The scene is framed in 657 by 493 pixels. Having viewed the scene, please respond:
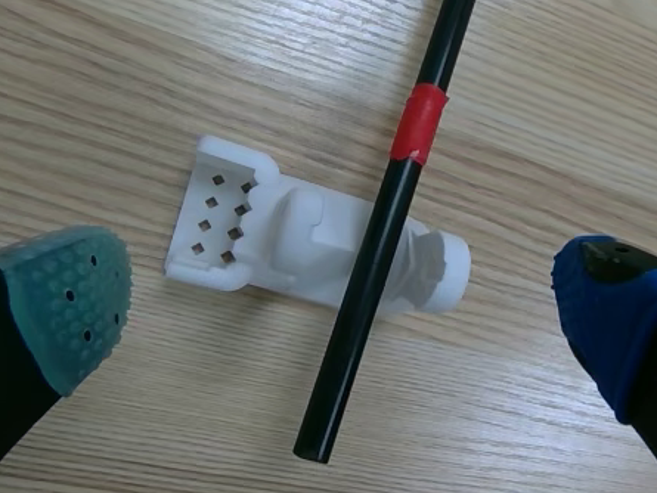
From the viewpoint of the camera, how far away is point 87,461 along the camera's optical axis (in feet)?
0.674

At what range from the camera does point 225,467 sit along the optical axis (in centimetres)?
21.4

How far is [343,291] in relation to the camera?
0.204 meters

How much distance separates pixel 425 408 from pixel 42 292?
0.166 meters

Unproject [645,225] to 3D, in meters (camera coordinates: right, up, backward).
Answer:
(0.144, 0.010, -0.247)

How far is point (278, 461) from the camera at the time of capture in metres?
0.218

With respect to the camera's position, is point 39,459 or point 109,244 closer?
point 109,244

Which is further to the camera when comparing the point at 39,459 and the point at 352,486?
the point at 352,486

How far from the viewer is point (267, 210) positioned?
0.184 meters

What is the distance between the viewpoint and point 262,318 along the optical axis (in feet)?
0.706

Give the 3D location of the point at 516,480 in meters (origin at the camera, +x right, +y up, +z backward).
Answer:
(0.079, -0.099, -0.237)

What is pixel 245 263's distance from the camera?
0.186m

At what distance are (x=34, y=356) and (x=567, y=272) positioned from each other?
9.6cm

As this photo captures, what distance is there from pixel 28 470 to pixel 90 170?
10.1 cm

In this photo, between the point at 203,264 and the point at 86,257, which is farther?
the point at 203,264

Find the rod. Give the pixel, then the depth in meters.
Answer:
[400, 167], 0.191 meters

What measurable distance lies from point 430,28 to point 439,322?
11.7 centimetres

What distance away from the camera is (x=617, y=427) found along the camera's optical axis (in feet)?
0.806
